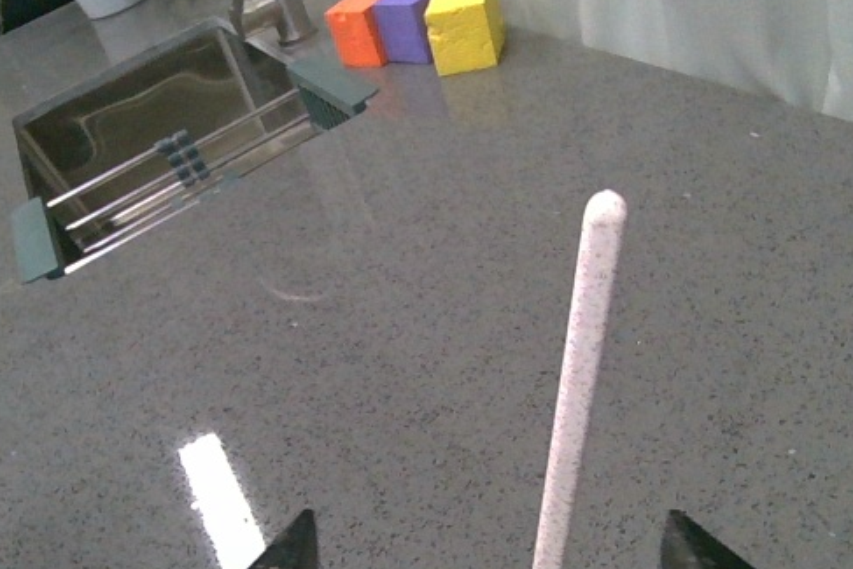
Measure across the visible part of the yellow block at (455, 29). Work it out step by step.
Real size ~ 7.1 cm
Edges: (428, 36), (501, 19)
Apparent size = sqrt((501 - 428)**2 + (36 - 19)**2) = 75 px
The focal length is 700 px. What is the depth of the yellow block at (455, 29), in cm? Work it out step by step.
Distance = focal length * real size / apparent size = 700 * 7.1 / 75 = 66.3 cm
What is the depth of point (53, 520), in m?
0.404
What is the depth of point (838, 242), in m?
0.380
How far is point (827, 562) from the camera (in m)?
0.264
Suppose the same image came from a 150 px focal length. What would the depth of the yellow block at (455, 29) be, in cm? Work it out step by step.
Distance = focal length * real size / apparent size = 150 * 7.1 / 75 = 14.2 cm
